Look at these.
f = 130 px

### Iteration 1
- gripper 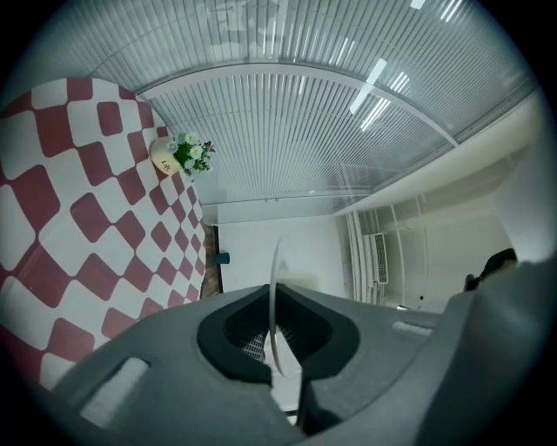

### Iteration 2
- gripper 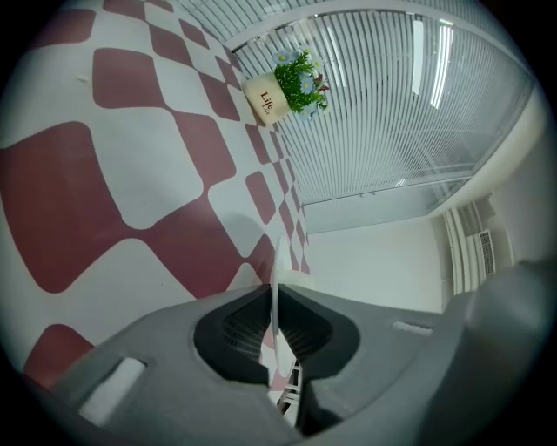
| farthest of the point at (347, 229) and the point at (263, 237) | The point at (347, 229) |
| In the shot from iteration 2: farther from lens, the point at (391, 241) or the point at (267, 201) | The point at (391, 241) |

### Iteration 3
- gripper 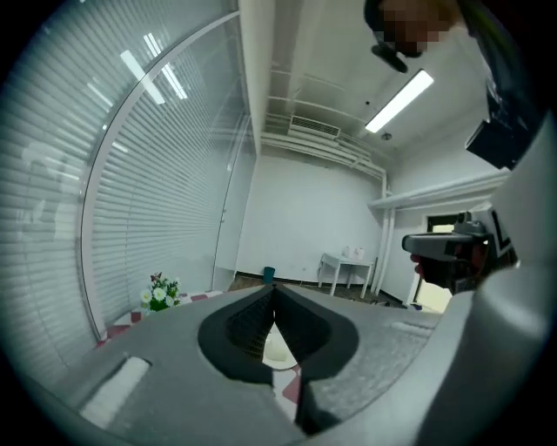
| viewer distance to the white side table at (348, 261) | 2.05 m |
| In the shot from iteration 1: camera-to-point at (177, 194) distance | 0.44 m |
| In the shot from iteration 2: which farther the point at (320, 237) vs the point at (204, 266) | The point at (320, 237) |
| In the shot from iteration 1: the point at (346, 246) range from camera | 2.68 m |
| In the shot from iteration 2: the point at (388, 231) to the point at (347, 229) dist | 0.69 m |
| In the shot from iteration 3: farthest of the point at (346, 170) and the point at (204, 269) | The point at (346, 170) |
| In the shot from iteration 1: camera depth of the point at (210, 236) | 2.27 m |
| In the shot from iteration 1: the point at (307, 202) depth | 1.57 m |
